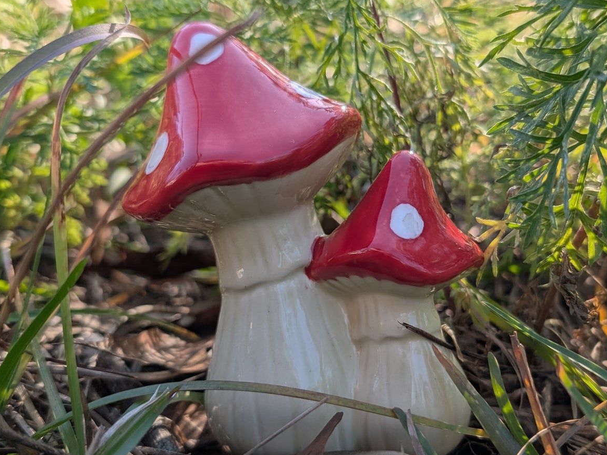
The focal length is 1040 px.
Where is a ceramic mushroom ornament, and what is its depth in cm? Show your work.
Pixel: (286, 259)
Edges: (186, 26), (398, 446)
Size in pixels = √((398 - 186)² + (446 - 26)²) = 470 px
Actual size ≈ 10.1 cm
Distance from the camera = focal length · actual size / size in pixels = 1040 · 10.1 / 470 = 22.3 cm
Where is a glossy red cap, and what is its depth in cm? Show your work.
Pixel: (231, 125)
Edges: (122, 202), (344, 105)
Size in pixels = √((344 - 122)² + (202 - 105)²) = 242 px
Actual size ≈ 5.1 cm
Distance from the camera = focal length · actual size / size in pixels = 1040 · 5.1 / 242 = 21.9 cm
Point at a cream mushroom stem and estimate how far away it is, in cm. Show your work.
Pixel: (272, 311)
Edges: (264, 182), (284, 454)
Size in pixels = √((284 - 264)² + (454 - 182)²) = 273 px
Actual size ≈ 5.9 cm
Distance from the camera = focal length · actual size / size in pixels = 1040 · 5.9 / 273 = 22.5 cm
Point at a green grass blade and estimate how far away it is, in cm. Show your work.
Pixel: (267, 389)
Edges: (41, 428), (482, 431)
Size in pixels = √((482 - 41)² + (431 - 428)²) = 441 px
Actual size ≈ 9.0 cm
Distance from the camera = focal length · actual size / size in pixels = 1040 · 9.0 / 441 = 21.2 cm
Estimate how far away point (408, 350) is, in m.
0.223
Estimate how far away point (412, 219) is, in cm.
21.9
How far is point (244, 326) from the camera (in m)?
0.228
